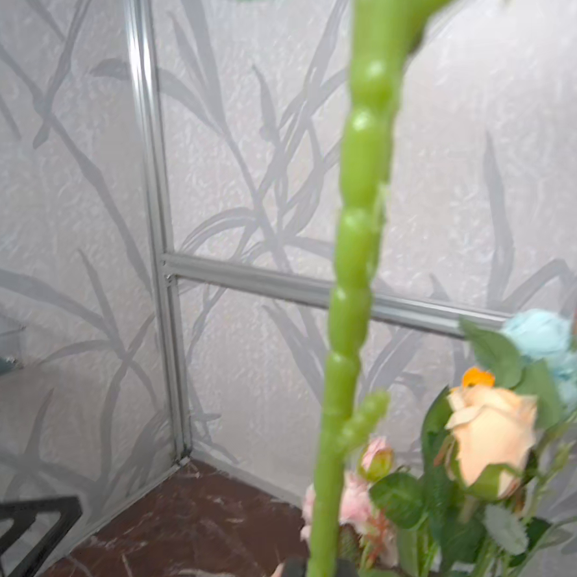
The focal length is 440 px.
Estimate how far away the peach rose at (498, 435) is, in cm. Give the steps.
Actual size ≈ 4.1 cm
Edges: (454, 435), (535, 435)
Size in pixels = 535 - 454 = 81 px
Distance = focal length · actual size / size in pixels = 440 · 4.1 / 81 = 22.3 cm
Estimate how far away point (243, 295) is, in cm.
78.6
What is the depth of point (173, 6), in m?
0.693
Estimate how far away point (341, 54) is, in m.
0.579
